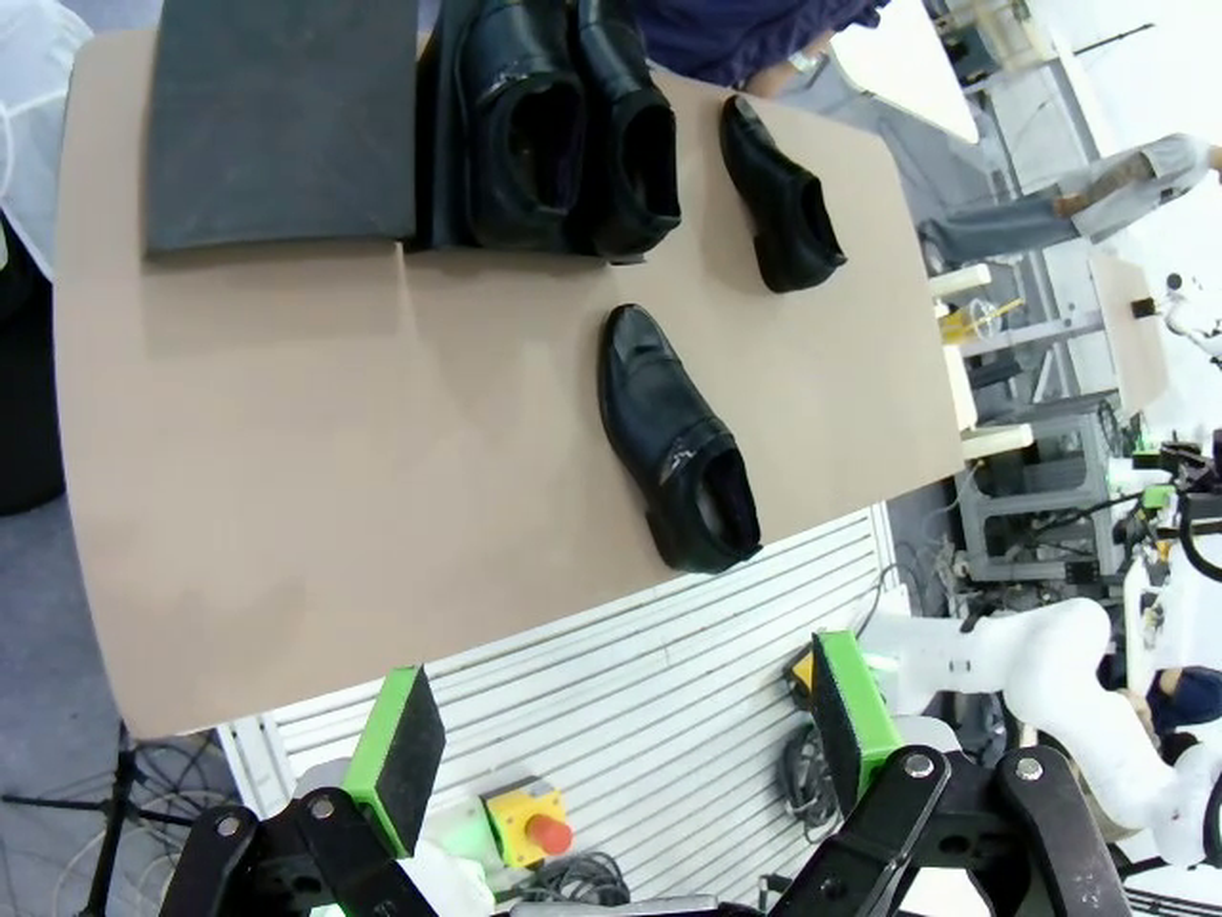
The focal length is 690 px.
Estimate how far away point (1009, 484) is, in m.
2.72
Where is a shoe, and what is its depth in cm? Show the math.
Pixel: (669, 438)
Edges: (614, 311), (727, 565)
Apparent span = √((727 - 614)² + (565 - 311)²) = 278 px
True span ≈ 26.9 cm
Distance from the camera = focal length · true span / apparent span = 690 · 26.9 / 278 = 66.8 cm
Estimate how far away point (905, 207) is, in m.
1.06
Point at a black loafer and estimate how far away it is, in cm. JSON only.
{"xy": [631, 186], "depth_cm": 51.7}
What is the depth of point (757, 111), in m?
0.86
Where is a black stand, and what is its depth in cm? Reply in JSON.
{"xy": [121, 810], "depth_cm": 70.1}
